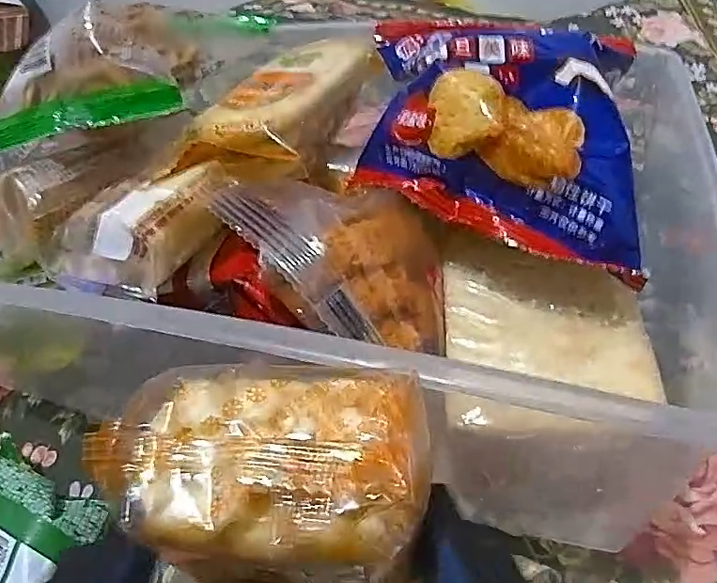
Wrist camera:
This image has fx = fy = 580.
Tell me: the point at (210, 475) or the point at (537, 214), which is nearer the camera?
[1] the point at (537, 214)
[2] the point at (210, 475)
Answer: [2]
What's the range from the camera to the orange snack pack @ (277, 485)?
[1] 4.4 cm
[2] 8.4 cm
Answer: [2]
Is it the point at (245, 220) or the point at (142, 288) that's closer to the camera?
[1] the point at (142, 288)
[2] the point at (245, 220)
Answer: [2]
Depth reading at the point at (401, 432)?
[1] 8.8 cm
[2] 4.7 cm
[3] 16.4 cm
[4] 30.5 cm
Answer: [1]
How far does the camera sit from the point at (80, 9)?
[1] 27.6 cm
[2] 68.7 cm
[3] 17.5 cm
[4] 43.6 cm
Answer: [3]
